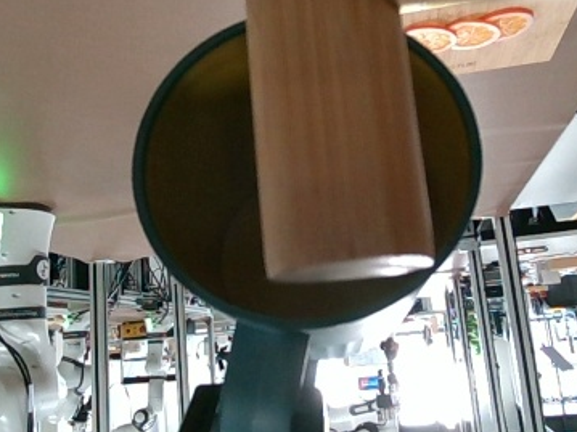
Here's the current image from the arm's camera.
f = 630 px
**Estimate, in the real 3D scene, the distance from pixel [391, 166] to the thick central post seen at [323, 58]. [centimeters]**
1.9 cm

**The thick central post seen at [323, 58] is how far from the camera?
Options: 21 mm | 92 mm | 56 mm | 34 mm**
92 mm

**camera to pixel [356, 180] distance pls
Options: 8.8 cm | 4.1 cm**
8.8 cm

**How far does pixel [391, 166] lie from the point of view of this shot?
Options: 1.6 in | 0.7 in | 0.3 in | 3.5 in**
3.5 in

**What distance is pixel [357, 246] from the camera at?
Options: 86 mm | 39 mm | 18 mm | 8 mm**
86 mm

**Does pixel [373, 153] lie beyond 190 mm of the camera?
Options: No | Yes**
No

